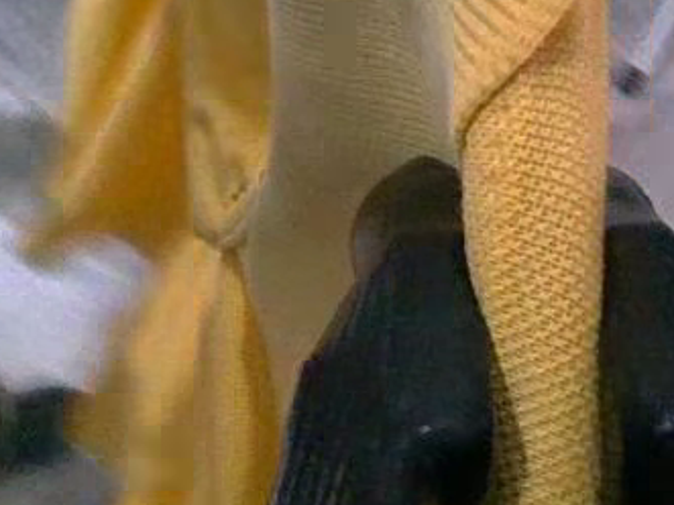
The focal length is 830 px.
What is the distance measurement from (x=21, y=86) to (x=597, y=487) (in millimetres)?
853

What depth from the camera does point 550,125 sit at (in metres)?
0.060

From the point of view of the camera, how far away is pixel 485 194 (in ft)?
0.201

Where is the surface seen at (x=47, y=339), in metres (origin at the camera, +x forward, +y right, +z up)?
(0.787, -0.254, -0.075)

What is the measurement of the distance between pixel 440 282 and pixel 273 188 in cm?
5.4

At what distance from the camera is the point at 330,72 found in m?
0.092

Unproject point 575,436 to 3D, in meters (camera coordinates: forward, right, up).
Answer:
(0.059, 0.017, -0.013)

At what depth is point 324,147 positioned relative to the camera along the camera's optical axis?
10.2cm

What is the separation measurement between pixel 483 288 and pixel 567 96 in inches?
0.63

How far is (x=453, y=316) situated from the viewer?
0.198 feet

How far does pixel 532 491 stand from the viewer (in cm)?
5.9

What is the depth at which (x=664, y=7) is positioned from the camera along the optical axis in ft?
3.130

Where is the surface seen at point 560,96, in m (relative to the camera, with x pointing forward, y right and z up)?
(0.061, 0.017, 0.012)

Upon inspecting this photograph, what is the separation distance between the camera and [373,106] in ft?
0.300

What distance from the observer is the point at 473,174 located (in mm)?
62
